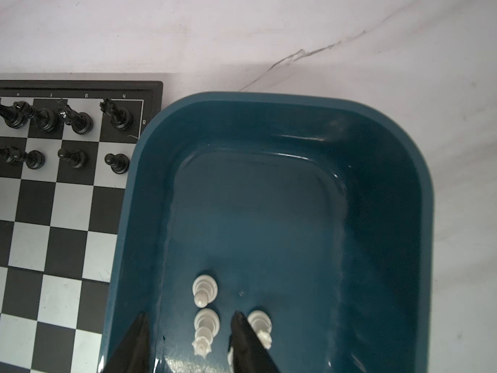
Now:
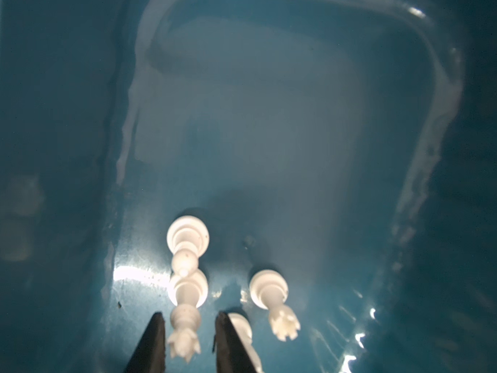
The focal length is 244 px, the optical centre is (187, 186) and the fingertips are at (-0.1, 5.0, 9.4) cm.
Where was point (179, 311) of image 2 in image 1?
[201, 331]
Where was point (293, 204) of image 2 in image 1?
[267, 267]
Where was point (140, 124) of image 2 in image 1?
[176, 222]
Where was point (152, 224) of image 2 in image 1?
[183, 281]
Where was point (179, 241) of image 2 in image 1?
[199, 288]
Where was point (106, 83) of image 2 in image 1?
[160, 204]
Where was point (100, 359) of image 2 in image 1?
out of view
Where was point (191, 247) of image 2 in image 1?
[206, 291]
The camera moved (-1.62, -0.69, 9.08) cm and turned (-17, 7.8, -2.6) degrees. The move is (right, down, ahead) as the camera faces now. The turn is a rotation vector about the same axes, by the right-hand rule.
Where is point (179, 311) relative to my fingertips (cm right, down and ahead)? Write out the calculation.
In image 1: (201, 331)
Lens distortion: small, but non-square pixels can throw off triangulation
Depth ~ 9.8 cm
Right of the camera ~ -0.3 cm
Down from the camera ~ 4.7 cm
Offset = (right, down, depth) - fingertips = (-0.3, 4.7, 9.8) - (-0.1, 5.0, 9.4) = (-0.2, -0.3, 0.4) cm
Between the fingers? yes
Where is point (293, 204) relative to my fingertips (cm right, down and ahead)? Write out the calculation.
In image 1: (267, 267)
Lens distortion: small
Corrected for the turn = (267, 267) rotated by (17, -7.8, 2.6) degrees = (226, 193)
Disparity in x = 226 - 293 = -67 px
Pixels from centre = 226 - 187 = 39 px
Depth = (focal length * move right - pixels from centre * move ahead) / disparity = (244 * (-1.62) - 39 * 9.08) / (-67) = (-395.28 - 354.12) / (-67) = -749.4 / (-67) = 11.2 cm
Right of the camera = (x - centre x) * depth / focal length = (293 - 187) * 11.2 / 244 = 4.9 cm
Down from the camera = (y - centre y) * depth / focal length = (204 - 186) * 11.2 / 244 = 0.8 cm
Offset = (right, down, depth) - fingertips = (4.9, 0.8, 11.2) - (-0.1, 5.0, 9.4) = (5.0, -4.2, 1.8) cm
Between the fingers? no
